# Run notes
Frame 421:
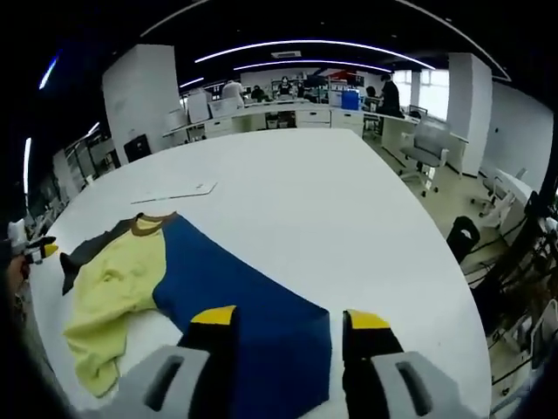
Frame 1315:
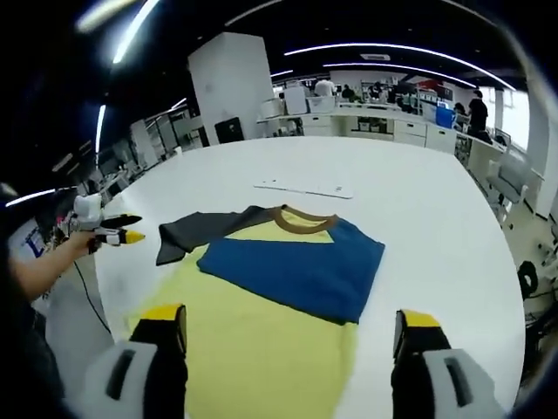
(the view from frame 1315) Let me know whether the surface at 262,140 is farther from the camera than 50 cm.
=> Yes
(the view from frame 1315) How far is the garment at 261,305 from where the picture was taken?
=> Approx. 24.3 cm
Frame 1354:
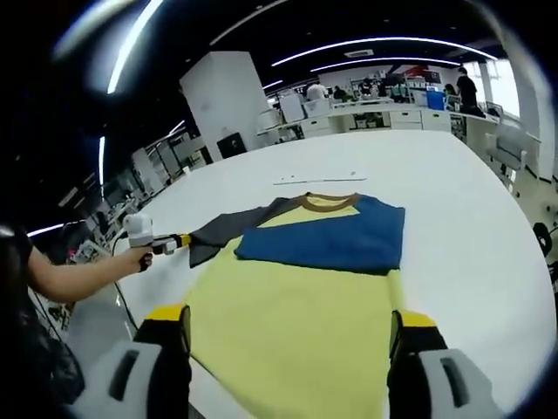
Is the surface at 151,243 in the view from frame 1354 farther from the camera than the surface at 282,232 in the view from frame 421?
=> Yes
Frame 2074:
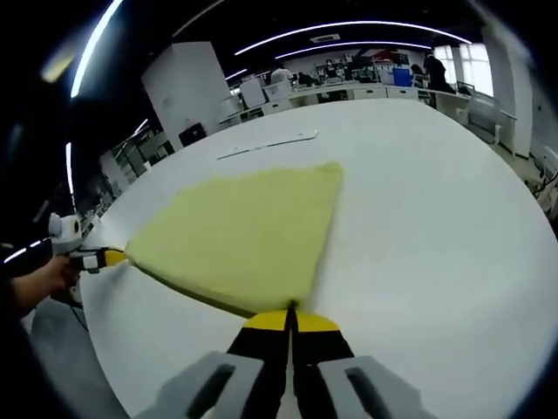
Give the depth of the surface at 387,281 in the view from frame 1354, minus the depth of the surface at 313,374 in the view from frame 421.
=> 9.0 cm
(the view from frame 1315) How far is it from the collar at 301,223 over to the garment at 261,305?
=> Approx. 18.7 cm
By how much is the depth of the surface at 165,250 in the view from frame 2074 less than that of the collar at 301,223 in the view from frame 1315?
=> 15.2 cm
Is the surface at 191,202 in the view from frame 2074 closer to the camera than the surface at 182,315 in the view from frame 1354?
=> No
